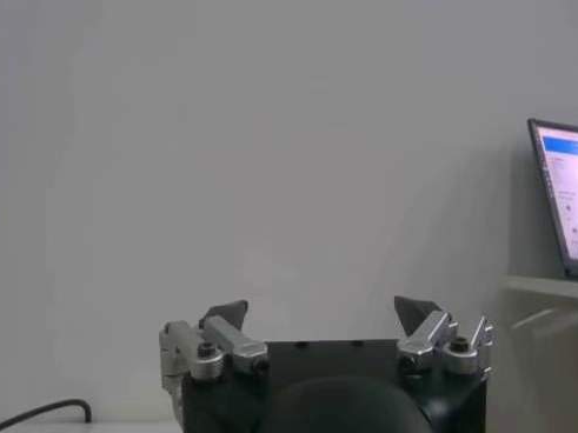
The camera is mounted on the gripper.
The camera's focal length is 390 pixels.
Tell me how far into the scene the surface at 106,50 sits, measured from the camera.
around 54.5 centimeters
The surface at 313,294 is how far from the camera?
around 57.5 centimeters
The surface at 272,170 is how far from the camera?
around 58.0 centimeters
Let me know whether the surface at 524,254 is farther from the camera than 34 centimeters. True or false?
true
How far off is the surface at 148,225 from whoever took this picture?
around 54.6 centimeters
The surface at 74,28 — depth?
around 53.7 centimeters
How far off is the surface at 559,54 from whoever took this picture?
around 69.9 centimeters
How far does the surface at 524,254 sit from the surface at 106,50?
around 72.3 centimeters
